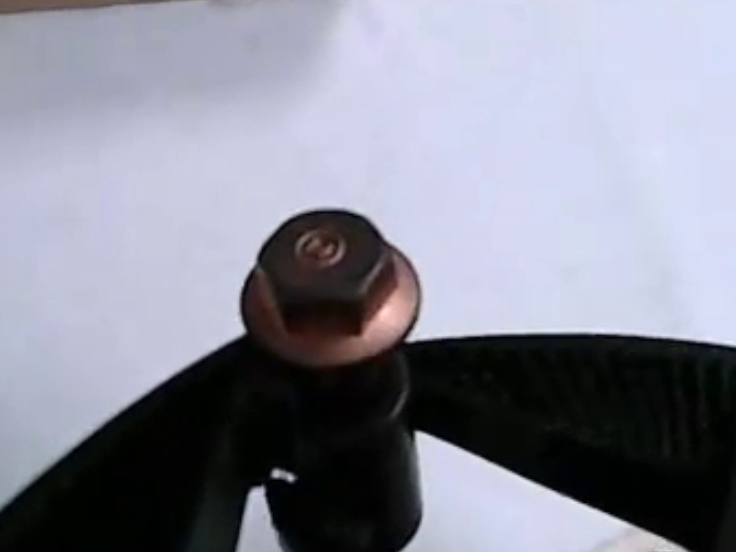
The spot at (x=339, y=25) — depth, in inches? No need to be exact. About 13 in
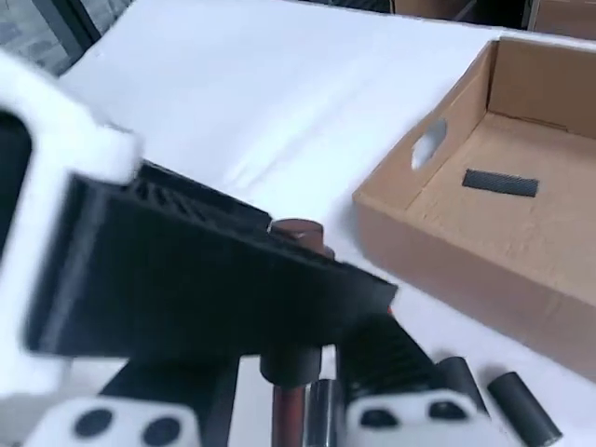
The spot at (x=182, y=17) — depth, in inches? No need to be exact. About 27 in
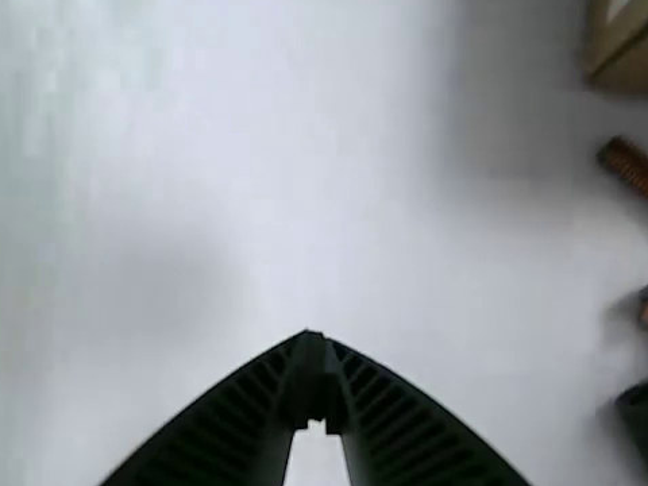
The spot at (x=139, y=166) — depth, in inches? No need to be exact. About 8 in
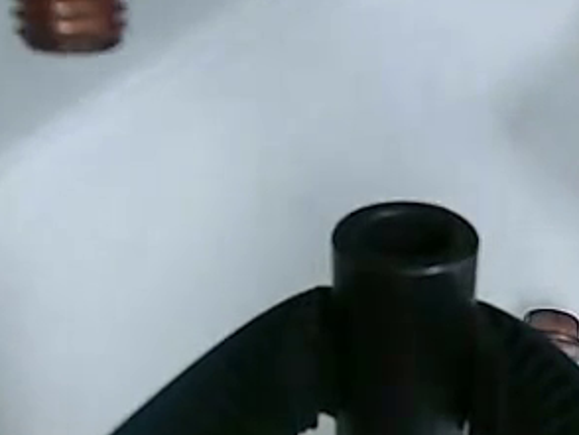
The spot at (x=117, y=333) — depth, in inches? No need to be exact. About 10 in
